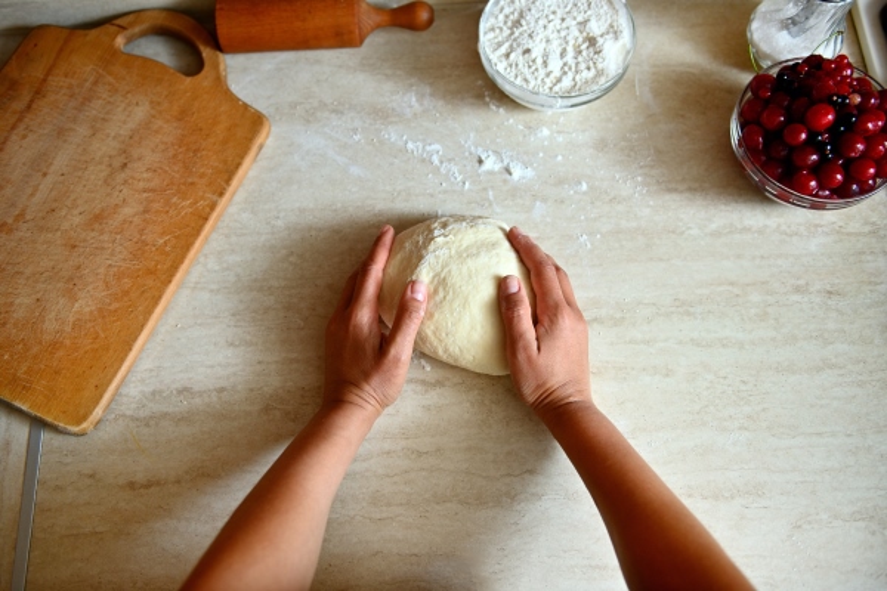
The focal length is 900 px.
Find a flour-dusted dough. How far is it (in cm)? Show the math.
Pixel: (456, 288)
Endpoints: (438, 219), (478, 371)
Size in pixels = sqrt((478 - 438)^2 + (371 - 219)^2) = 157 px
True size: about 13.6 cm
Depth = focal length * true size / size in pixels = 900 * 13.6 / 157 = 78.0 cm
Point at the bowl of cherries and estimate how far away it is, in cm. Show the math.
Pixel: (813, 133)
Endpoints: (742, 92), (886, 175)
Size in pixels = sqrt((886 - 742)^2 + (175 - 92)^2) = 166 px
True size: about 14.4 cm
Depth = focal length * true size / size in pixels = 900 * 14.4 / 166 = 78.1 cm
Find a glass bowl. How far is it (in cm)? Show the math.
Pixel: (772, 183)
Endpoints: (736, 102), (838, 209)
Size in pixels = sqrt((838 - 736)^2 + (209 - 102)^2) = 148 px
True size: about 13.5 cm
Depth = focal length * true size / size in pixels = 900 * 13.5 / 148 = 82.1 cm
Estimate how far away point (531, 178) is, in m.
0.87
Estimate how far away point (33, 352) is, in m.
0.81
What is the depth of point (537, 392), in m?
0.77
